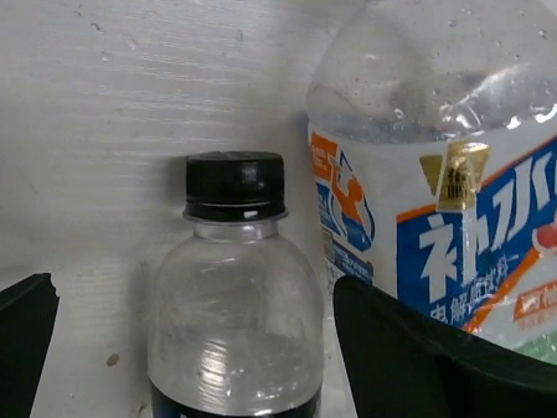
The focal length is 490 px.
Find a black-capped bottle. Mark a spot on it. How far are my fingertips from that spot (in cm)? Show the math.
Where the fingertips would meet: pixel (192, 284), depth ≈ 14.9 cm
Black-capped bottle: pixel (236, 398), depth ≈ 13.7 cm
Ahead = object depth - fingertip depth = 13.7 - 14.9 = -1.2 cm
Right of the fingertips ≈ 1.3 cm
Down from the fingertips ≈ 3.1 cm
Total distance = √(ahead² + right² + down²) = √((-1.2)² + 1.3² + 3.1²) = 3.6 cm
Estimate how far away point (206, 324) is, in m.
0.143
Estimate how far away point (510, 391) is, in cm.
6.1
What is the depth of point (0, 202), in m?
0.150
